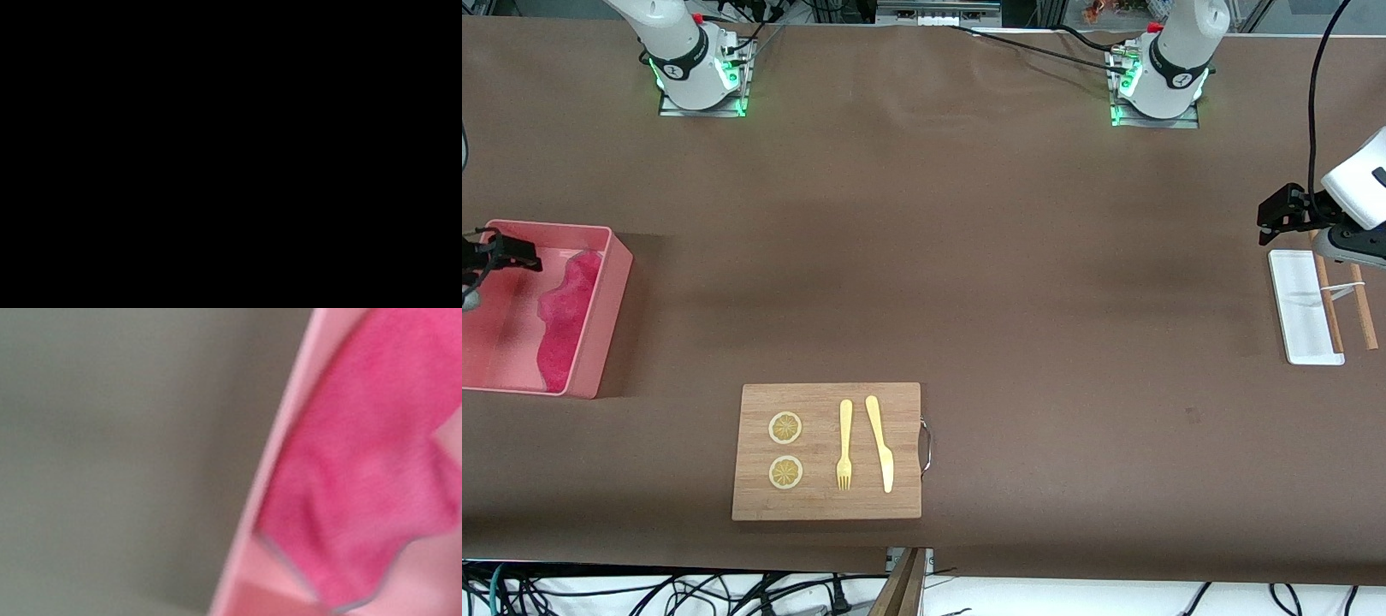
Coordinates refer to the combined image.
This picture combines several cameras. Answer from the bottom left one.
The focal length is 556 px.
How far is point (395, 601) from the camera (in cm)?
47.5
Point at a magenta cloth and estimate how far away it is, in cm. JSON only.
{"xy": [384, 452], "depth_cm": 43.0}
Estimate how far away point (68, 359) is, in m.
0.43
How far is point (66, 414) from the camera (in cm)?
44.0
